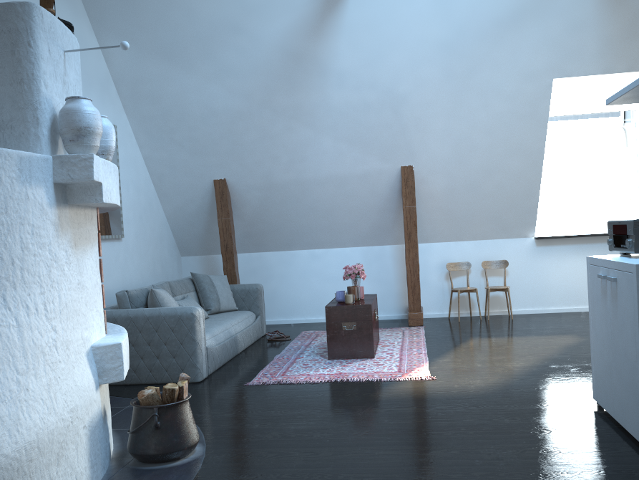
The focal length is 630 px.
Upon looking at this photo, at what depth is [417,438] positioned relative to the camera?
11.4 feet

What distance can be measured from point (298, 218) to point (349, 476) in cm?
512

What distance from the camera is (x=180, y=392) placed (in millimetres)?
3454

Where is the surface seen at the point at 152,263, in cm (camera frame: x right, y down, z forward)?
(-198, 28, 754)

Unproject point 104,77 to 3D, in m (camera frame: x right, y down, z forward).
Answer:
(-2.22, -1.67, 6.64)

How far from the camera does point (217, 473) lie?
3133 mm

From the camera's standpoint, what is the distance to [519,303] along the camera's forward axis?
7877mm

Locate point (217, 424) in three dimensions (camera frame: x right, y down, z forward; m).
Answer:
(-0.64, 1.15, 3.97)

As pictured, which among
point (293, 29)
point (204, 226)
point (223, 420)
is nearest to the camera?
point (223, 420)

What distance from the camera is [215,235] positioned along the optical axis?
8196mm

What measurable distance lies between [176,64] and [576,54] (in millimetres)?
4039

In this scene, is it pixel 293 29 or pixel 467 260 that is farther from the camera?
pixel 467 260

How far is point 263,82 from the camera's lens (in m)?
6.70

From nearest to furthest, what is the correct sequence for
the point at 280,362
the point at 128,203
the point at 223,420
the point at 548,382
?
the point at 223,420 → the point at 548,382 → the point at 280,362 → the point at 128,203

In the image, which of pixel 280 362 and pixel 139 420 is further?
pixel 280 362

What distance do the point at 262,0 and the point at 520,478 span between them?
16.2 feet

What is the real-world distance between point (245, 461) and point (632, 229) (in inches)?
94.5

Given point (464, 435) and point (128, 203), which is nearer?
point (464, 435)

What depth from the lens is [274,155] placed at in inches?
288

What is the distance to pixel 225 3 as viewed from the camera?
6168 millimetres

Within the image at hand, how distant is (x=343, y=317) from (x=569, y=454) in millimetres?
2867

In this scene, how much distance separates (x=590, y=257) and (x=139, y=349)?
351 cm

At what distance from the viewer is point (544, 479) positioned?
280 centimetres
